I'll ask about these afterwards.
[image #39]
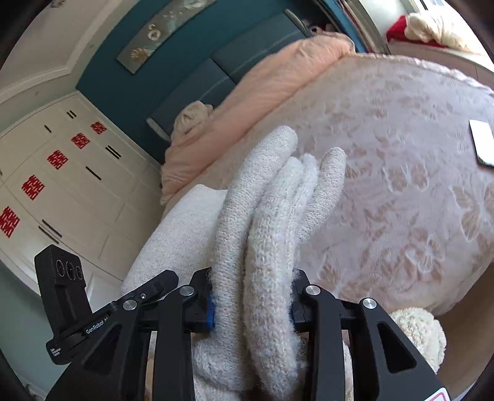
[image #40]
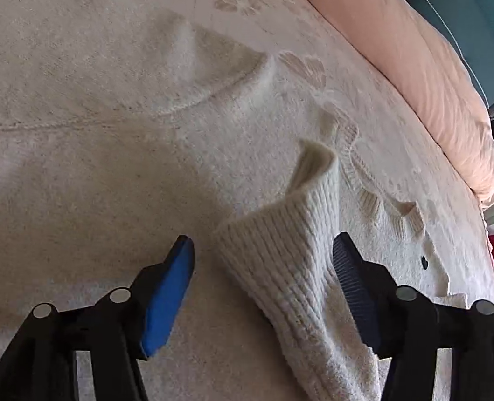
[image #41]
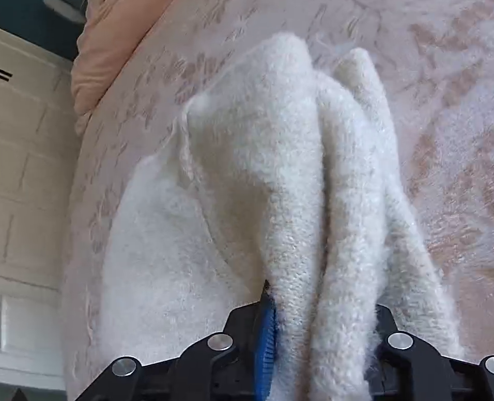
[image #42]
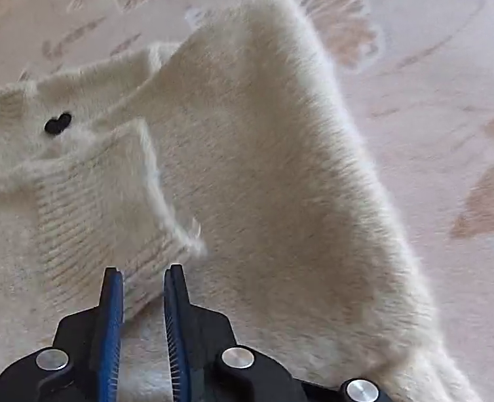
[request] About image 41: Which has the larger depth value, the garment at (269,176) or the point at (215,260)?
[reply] the point at (215,260)
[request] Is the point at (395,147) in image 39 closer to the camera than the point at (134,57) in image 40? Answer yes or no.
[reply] no
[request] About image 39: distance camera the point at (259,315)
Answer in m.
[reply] around 0.07 meters
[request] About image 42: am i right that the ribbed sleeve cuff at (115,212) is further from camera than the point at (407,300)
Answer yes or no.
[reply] yes
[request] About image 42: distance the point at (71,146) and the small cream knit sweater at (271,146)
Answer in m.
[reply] around 0.11 meters
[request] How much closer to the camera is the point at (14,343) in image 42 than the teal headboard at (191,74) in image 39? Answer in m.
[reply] 1.35 meters
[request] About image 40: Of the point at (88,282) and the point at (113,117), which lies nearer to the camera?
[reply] the point at (88,282)
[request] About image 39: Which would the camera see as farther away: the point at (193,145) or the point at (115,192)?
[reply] the point at (115,192)
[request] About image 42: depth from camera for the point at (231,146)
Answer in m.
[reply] around 0.16 meters
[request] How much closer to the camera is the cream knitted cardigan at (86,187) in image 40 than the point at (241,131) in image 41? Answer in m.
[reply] 0.05 meters
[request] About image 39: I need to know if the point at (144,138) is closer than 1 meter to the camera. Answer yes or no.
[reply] no
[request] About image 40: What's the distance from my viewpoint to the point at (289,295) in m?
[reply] around 0.13 meters
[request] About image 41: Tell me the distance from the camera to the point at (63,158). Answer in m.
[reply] around 1.66 meters
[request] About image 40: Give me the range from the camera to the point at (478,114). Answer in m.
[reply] around 0.94 meters
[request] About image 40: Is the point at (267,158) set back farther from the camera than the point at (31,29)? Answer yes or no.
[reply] yes
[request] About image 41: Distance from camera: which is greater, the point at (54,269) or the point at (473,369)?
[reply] the point at (54,269)
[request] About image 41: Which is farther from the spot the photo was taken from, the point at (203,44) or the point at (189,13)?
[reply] the point at (189,13)
